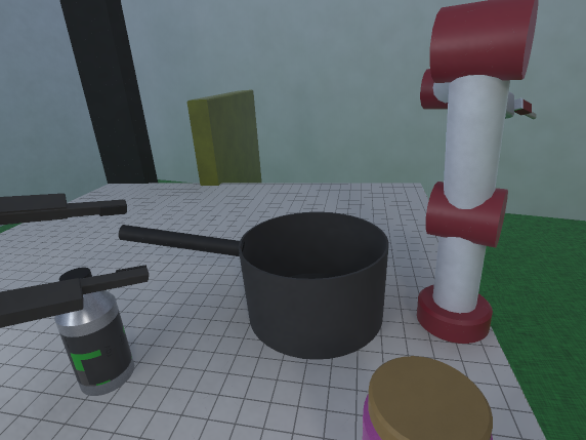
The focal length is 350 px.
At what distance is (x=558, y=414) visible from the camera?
109.3 cm

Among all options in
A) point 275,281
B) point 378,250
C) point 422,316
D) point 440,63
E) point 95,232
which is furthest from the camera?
point 95,232

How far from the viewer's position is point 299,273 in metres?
0.603

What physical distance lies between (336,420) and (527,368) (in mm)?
1220

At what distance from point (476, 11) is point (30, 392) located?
1.995 feet

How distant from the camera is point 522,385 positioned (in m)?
1.194

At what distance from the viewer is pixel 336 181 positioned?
2.928 metres

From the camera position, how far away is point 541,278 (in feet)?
5.719

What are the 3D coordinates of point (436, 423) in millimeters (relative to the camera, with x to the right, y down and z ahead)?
(75, 105, 187)

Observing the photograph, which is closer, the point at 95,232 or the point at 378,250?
the point at 378,250

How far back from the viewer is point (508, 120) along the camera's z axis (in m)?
2.263

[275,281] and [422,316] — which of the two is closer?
[275,281]

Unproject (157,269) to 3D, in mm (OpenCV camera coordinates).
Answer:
(-256, 93, 653)

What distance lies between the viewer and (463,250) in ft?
1.356

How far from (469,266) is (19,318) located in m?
0.433

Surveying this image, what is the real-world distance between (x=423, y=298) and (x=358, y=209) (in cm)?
41.8

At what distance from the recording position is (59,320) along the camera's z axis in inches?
14.23

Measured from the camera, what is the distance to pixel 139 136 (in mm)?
1514

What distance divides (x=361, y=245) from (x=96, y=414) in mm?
397

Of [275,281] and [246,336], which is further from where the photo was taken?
[246,336]

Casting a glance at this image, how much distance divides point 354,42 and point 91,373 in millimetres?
2607

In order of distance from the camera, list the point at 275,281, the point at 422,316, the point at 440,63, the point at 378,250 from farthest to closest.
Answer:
the point at 378,250 → the point at 422,316 → the point at 275,281 → the point at 440,63

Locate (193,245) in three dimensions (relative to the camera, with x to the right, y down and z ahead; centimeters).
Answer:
(-13.7, 3.5, 47.5)
